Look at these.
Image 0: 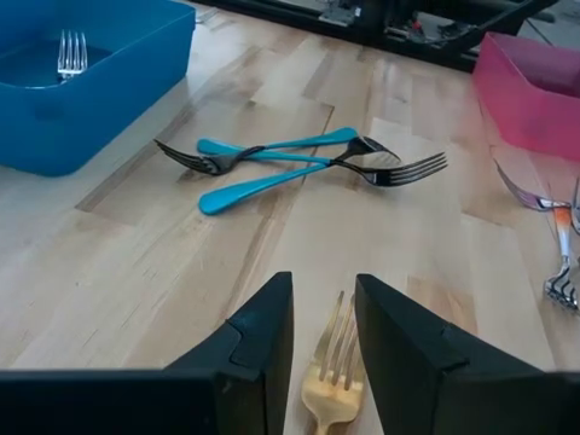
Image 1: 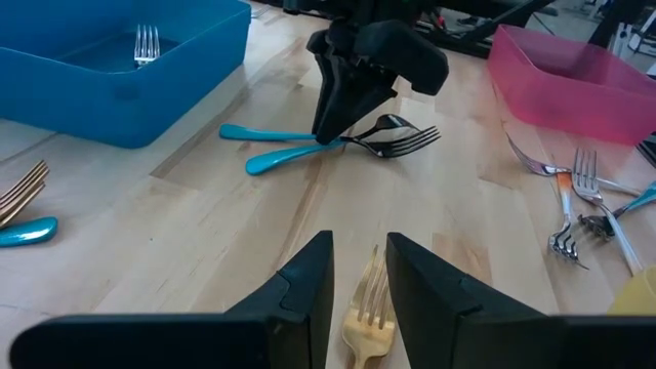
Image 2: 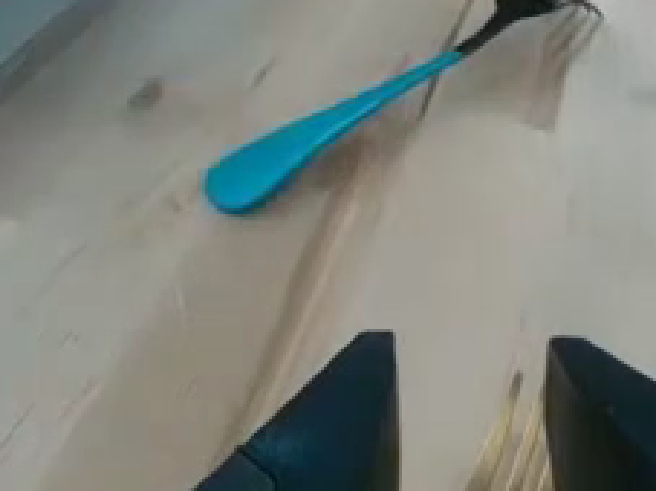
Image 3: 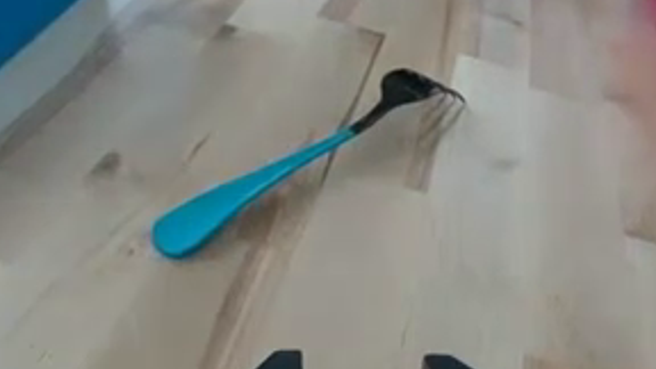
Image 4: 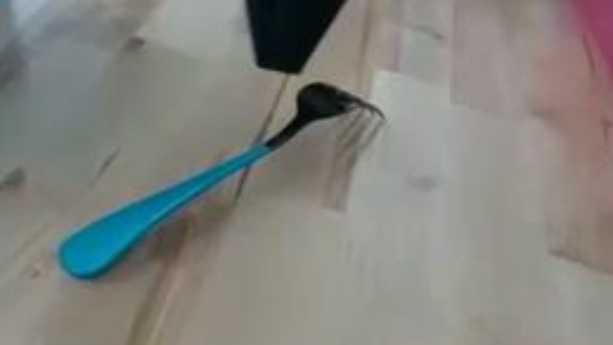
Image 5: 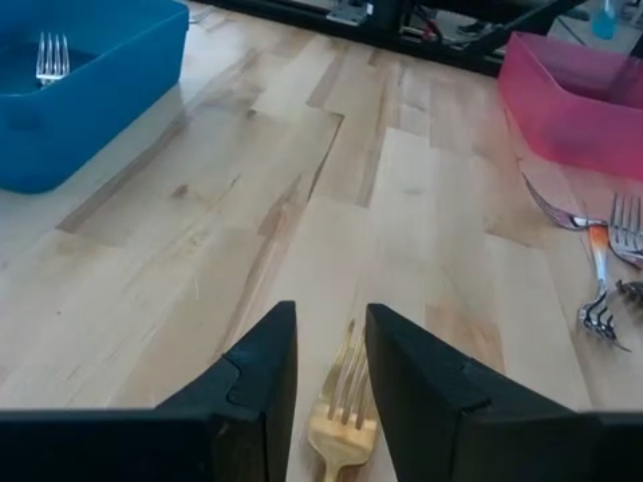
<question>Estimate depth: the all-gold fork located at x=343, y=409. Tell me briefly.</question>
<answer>It's roughly 18.6 cm from the lens.</answer>
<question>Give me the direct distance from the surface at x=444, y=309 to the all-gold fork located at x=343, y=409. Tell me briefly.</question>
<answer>I'd say 10.1 cm.</answer>
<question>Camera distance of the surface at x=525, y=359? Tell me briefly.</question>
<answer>The depth is 24.3 cm.</answer>
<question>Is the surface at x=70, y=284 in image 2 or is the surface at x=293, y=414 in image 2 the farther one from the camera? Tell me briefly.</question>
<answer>The more distant is the surface at x=70, y=284 in image 2.</answer>
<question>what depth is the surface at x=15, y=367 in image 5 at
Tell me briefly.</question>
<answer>It's 17.6 cm away.</answer>
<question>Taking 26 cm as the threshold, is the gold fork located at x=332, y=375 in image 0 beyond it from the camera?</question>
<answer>Nope.</answer>
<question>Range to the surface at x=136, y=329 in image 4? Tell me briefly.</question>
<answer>About 23.9 cm.</answer>
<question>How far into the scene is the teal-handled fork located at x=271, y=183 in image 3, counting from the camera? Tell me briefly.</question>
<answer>Roughly 29.4 cm.</answer>
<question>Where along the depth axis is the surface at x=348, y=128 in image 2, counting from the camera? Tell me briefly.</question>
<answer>It's 28.9 cm away.</answer>
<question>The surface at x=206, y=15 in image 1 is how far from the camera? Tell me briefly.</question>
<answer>Maybe 42.2 cm.</answer>
